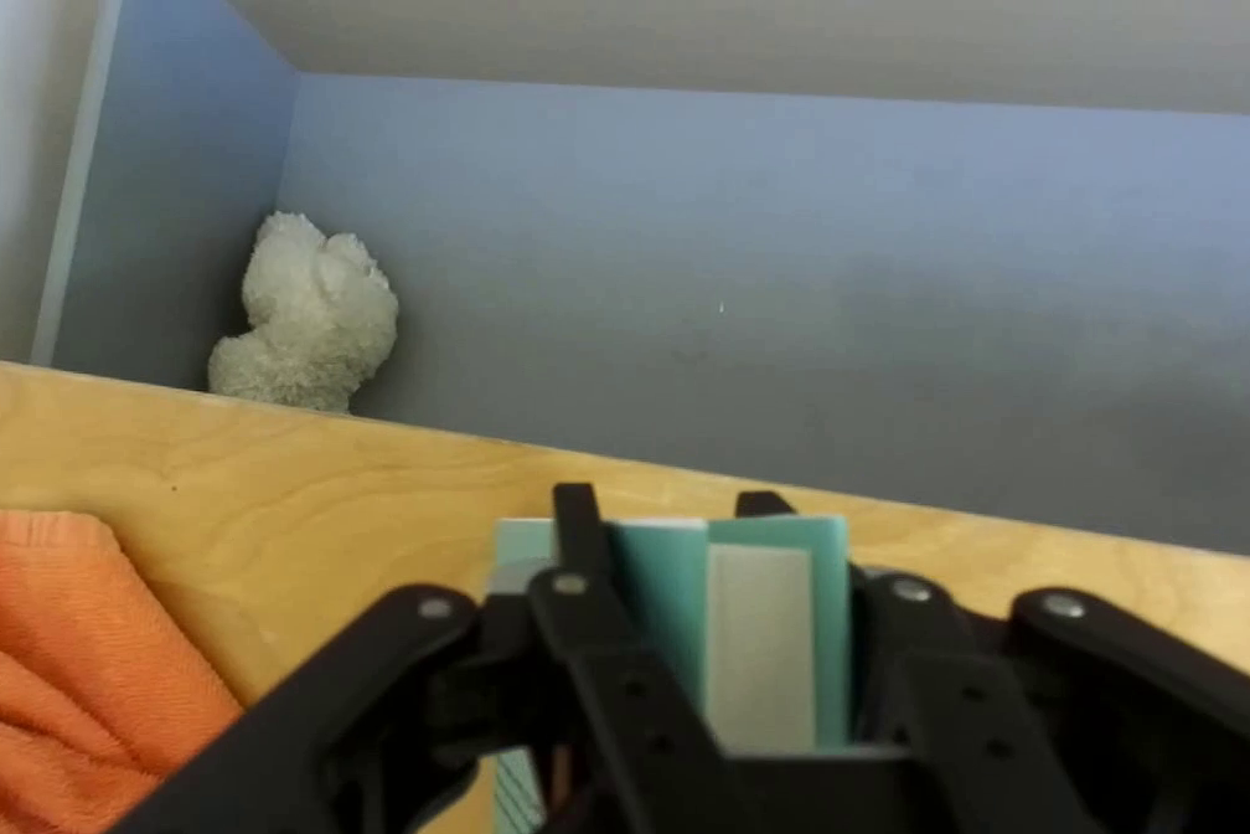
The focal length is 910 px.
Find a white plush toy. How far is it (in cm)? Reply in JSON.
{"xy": [313, 349], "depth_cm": 48.4}
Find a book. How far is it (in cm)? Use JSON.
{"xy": [737, 581], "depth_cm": 14.1}
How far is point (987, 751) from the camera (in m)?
0.088
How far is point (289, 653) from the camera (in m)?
0.298
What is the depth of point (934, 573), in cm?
24.6
